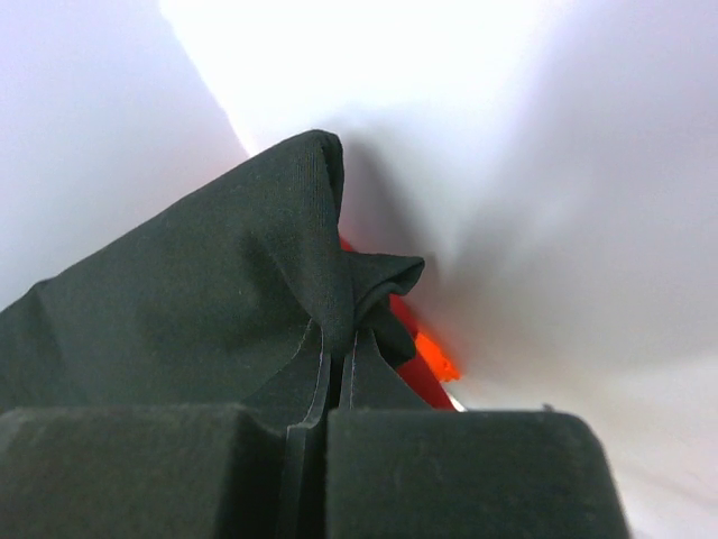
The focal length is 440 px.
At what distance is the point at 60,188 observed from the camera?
20.4cm

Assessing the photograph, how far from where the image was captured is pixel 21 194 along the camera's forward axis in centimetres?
19.3

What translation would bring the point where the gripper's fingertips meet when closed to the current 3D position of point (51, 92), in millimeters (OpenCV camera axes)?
(-117, -91, 24)

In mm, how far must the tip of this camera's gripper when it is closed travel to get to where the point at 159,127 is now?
149

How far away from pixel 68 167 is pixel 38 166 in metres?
0.01

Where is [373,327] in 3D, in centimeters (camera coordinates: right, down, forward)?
(0.3, 1.7, 13.6)

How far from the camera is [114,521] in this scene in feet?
0.10

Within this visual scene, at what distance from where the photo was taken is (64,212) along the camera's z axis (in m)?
0.21

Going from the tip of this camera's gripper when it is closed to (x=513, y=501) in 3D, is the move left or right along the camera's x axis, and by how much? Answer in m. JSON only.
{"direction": "right", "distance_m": 0.016}

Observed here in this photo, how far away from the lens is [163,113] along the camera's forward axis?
21.4 cm

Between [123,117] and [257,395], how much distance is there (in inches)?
6.87

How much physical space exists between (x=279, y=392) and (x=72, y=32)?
16.5 centimetres

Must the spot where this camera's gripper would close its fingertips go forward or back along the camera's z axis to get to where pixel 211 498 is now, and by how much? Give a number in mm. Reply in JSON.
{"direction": "back", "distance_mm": 117}

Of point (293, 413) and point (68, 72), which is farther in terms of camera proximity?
point (68, 72)

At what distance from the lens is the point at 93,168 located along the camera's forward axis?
209 mm

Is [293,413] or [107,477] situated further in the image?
[293,413]

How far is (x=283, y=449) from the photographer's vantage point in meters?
0.05

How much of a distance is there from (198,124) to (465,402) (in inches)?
11.30

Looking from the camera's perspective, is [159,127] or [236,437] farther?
[159,127]

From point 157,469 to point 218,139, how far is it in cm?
24.5

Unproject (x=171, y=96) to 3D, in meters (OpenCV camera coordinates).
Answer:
(-0.092, -0.084, 0.210)

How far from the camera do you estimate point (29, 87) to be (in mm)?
166

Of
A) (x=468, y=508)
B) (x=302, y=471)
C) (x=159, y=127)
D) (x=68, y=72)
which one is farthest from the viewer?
(x=159, y=127)

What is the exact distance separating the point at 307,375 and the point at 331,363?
1.0 centimetres

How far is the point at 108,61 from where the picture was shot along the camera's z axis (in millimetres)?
179

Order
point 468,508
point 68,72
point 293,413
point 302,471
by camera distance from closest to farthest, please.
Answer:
point 468,508 < point 302,471 < point 293,413 < point 68,72

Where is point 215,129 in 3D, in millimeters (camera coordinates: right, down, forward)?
(-81, -78, 242)
